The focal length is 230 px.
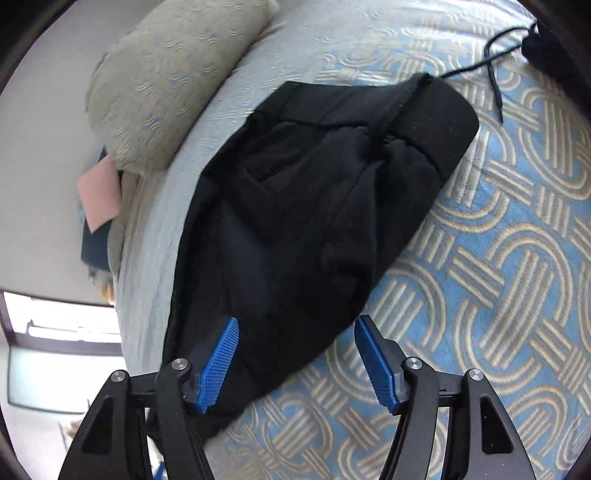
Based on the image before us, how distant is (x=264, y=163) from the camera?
0.18 metres

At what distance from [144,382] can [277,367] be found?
10.1 cm

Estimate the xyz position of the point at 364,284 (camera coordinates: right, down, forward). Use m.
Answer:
(0.035, 0.014, 0.115)

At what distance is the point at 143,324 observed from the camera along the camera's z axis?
434 millimetres

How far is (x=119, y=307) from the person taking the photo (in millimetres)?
770

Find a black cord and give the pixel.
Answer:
(488, 62)

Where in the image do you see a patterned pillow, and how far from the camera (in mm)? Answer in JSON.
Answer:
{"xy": [174, 85], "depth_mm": 337}

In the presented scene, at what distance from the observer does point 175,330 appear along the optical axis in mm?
238

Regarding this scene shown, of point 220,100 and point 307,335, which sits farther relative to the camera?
point 220,100

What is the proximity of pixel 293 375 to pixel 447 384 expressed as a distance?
0.362 ft

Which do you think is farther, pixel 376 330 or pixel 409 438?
pixel 376 330

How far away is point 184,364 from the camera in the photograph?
0.232ft

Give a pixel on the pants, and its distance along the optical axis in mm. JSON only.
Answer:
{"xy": [314, 207], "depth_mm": 136}

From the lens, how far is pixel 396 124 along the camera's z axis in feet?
0.35

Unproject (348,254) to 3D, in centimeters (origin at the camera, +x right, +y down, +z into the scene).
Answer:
(2.6, -0.2, 11.7)

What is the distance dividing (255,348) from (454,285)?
135mm

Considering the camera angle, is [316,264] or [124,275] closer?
[316,264]

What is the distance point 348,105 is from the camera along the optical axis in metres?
0.13

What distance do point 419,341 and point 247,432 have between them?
180 mm

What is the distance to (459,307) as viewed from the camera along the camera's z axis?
9.0 centimetres
